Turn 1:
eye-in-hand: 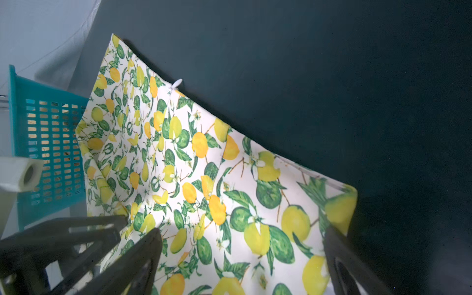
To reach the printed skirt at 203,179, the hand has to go left.
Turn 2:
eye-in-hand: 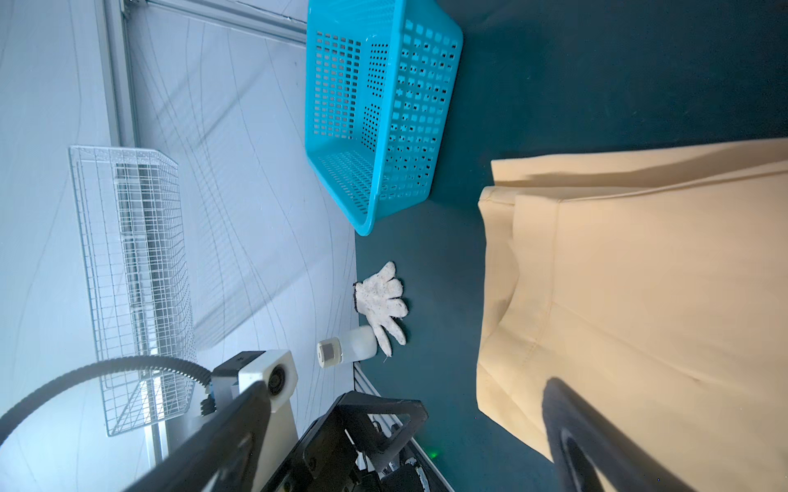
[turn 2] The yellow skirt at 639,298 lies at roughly eighteen centimetres from the camera.
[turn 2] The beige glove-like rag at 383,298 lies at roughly fifty-two centimetres from the camera.
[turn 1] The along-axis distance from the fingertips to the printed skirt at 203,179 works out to six centimetres.
